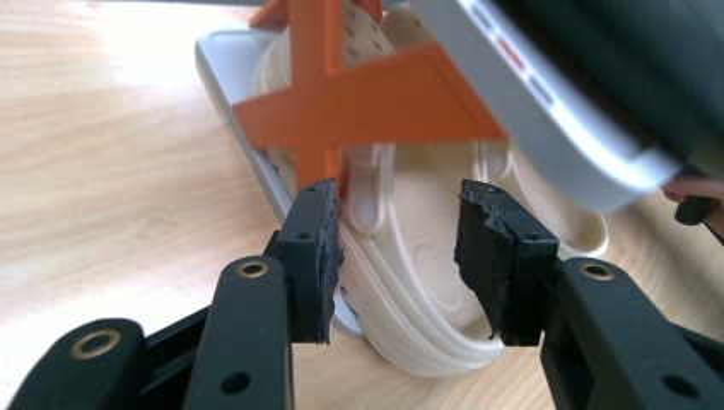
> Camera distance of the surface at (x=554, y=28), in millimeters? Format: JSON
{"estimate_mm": 110}
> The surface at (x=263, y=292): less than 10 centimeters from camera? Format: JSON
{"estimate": true}
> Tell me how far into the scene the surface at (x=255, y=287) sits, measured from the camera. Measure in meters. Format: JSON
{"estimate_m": 0.07}
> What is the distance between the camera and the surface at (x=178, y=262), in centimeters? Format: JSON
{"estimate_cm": 20}
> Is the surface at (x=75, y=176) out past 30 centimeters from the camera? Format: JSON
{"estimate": false}
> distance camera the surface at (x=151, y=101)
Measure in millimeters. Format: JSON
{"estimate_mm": 245}
